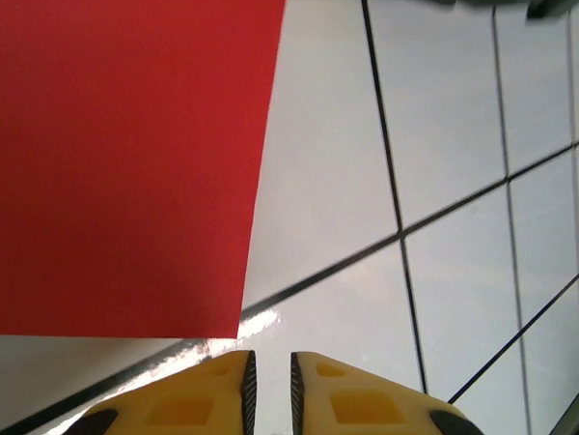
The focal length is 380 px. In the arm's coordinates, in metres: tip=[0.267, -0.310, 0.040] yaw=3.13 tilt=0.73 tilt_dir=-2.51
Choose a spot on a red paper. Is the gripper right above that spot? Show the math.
Red paper: pixel (114, 110)
Where the gripper would land: (214, 334)
Gap right in the image ≈ -0.029 m
Gap up in the image ≈ 0.066 m
Image right, in the arm's axes = (cos(yaw), sin(yaw)) = (cos(3.13), sin(3.13)) = (-1.000, 0.012)
Image up, in the arm's axes = (-sin(yaw), cos(yaw)) = (-0.012, -1.000)
Move = gap right * image right + gap up * image up = -0.029 * (-1.000, 0.012) + 0.066 * (-0.012, -1.000) = (0.028, -0.066) m
Goal = tip + move = (0.267, -0.310) + (0.028, -0.066) = (0.295, -0.376) m
Length of the move = sqrt(0.028^2 + (-0.066)^2) = 0.072 m
Lined up (within 0.02 m)? 0.072 >= 0.02, so no
